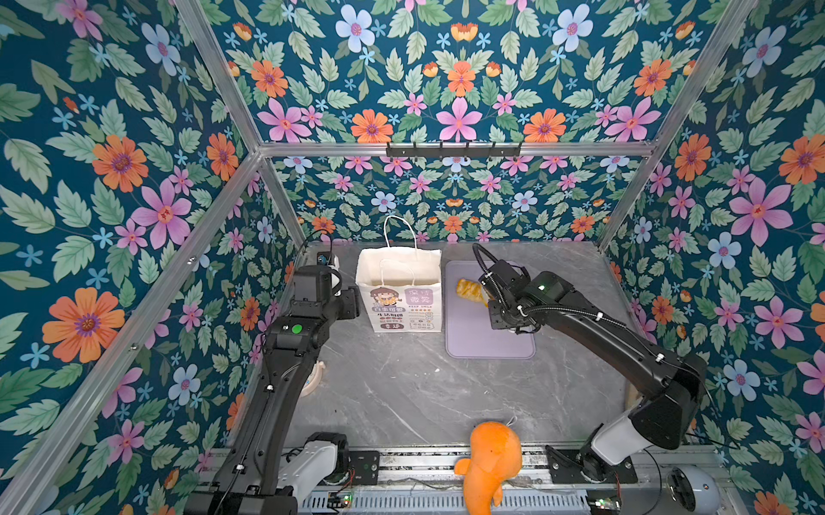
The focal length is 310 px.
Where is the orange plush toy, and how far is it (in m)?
(496, 449), 0.699 m
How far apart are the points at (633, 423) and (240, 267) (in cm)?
100.6
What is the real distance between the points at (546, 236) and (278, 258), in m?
1.01
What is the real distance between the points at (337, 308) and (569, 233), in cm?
96.1
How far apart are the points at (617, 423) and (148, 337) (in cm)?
92.7
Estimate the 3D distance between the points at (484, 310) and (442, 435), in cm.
39.9
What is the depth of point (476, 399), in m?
0.87
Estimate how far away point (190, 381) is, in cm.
73.7
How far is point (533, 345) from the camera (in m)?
0.95
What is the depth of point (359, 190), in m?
1.09
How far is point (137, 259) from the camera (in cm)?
59.9
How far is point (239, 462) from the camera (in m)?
0.39
